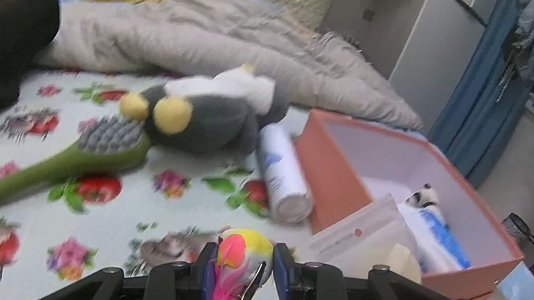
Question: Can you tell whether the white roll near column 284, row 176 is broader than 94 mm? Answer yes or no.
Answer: No

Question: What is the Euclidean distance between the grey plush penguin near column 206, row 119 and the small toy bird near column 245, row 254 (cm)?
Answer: 31 cm

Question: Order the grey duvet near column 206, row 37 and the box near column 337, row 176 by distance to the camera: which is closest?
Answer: The box

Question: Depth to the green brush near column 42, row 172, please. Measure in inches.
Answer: 14 in

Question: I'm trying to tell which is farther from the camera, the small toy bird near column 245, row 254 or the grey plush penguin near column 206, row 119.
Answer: The grey plush penguin

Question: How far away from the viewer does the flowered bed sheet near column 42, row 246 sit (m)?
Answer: 0.29 m

